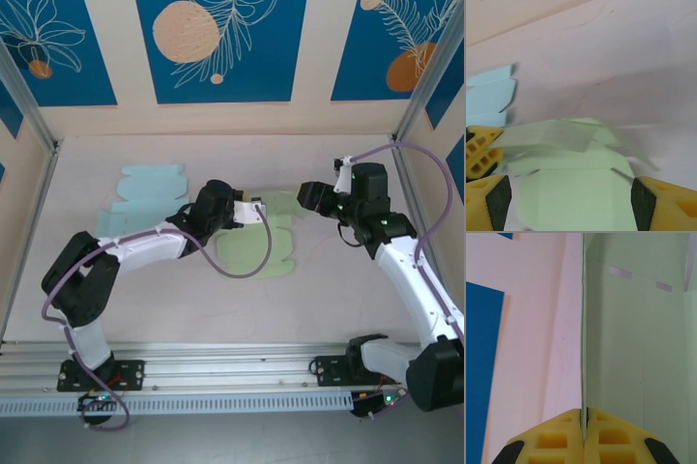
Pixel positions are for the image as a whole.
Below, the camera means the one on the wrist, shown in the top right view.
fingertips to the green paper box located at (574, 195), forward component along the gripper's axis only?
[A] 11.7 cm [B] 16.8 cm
B
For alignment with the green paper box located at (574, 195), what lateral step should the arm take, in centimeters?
right: 0.8 cm
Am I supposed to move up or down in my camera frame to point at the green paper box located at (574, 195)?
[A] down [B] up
A
